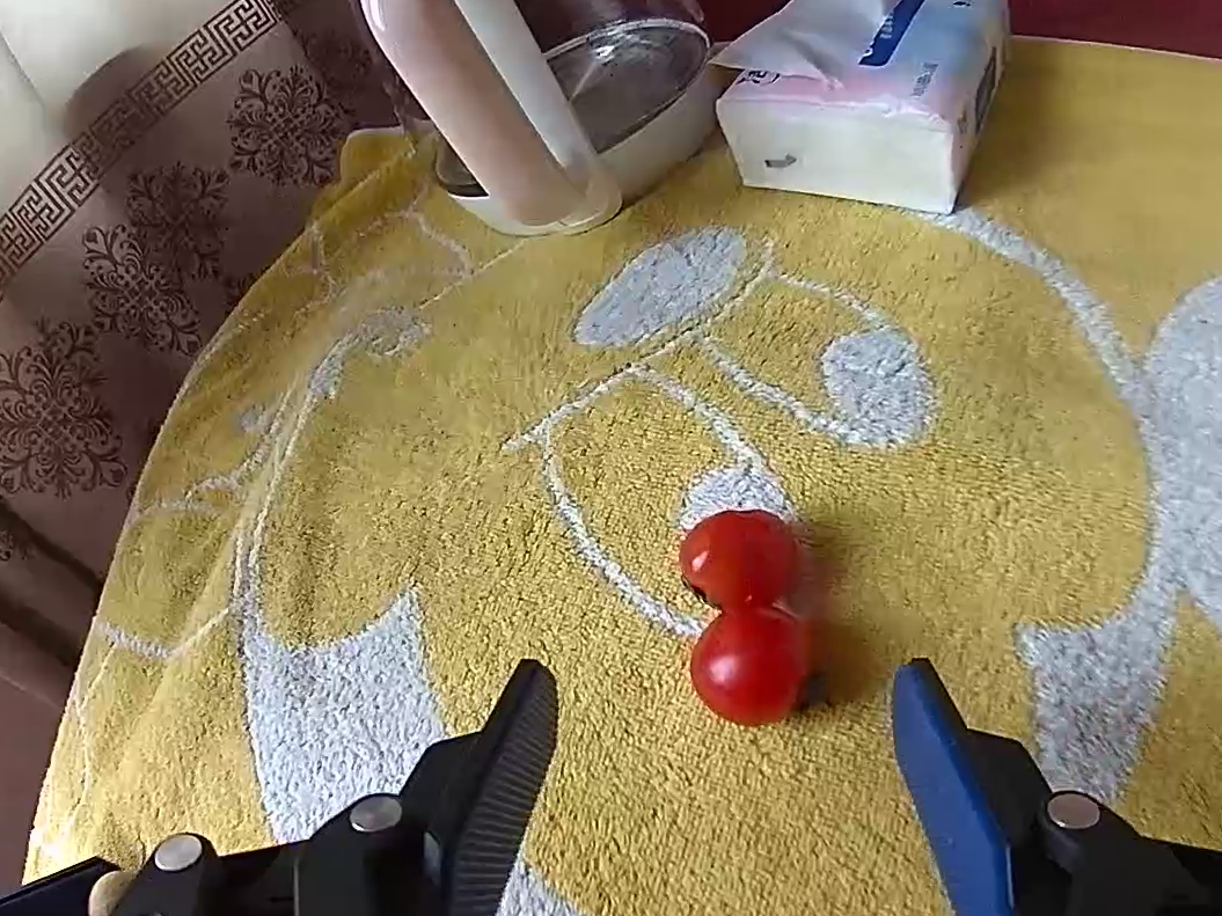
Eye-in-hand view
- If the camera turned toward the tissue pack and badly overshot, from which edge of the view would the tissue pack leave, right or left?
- Left
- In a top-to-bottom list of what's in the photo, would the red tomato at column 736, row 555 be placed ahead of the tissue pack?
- No
